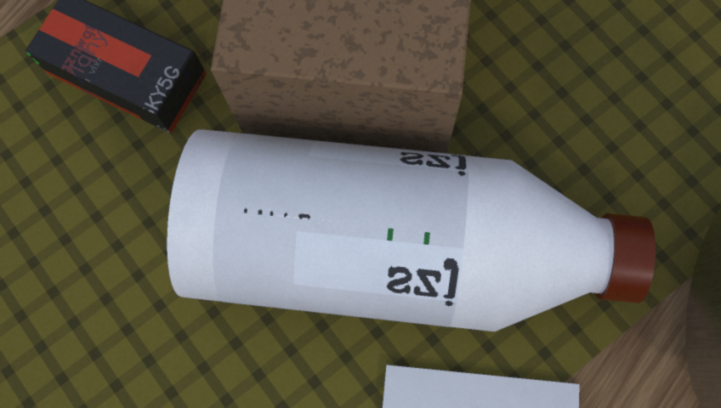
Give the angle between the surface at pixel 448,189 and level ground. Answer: 18°
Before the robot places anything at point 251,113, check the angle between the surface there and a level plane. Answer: 90°
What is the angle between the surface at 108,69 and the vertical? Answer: 90°
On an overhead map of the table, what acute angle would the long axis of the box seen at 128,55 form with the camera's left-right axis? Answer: 27°
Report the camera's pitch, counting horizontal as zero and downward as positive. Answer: 75°
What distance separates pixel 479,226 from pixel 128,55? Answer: 15.4 cm
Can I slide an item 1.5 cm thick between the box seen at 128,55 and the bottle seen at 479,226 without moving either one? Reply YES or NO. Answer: YES
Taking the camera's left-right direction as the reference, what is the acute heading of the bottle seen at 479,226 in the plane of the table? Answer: 6°
